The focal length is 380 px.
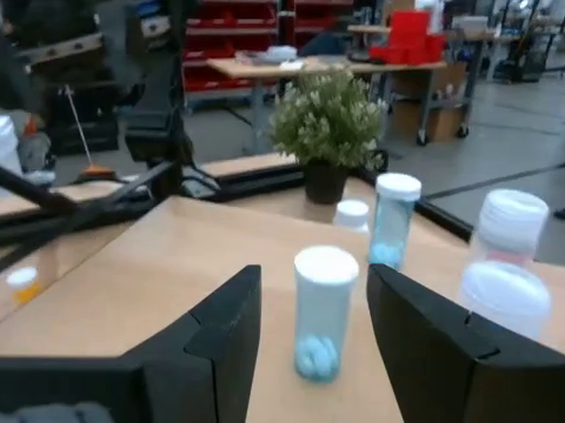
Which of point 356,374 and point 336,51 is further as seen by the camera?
point 336,51

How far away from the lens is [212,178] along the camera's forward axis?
660 millimetres

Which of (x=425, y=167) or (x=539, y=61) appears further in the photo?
(x=539, y=61)

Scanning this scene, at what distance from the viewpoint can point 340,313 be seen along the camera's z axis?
0.529ft

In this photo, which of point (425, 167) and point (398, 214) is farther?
point (425, 167)

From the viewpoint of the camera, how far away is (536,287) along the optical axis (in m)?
0.150

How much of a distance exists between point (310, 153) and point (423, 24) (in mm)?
2733

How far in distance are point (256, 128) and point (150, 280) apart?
2914mm

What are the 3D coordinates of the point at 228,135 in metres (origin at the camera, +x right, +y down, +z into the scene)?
(-0.509, -0.718, 3.600)

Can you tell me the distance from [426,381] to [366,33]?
4.013 meters

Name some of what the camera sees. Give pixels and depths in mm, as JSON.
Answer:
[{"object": "blue bottle", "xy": [324, 311], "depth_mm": 158}]

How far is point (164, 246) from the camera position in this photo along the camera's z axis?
0.895ft

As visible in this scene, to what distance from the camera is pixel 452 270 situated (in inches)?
9.98

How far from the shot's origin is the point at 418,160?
3144 millimetres

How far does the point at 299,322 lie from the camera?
0.168 meters

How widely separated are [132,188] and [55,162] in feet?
9.112

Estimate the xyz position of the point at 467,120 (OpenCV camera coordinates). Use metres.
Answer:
(1.756, -0.865, 3.616)

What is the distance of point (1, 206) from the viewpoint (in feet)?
2.031
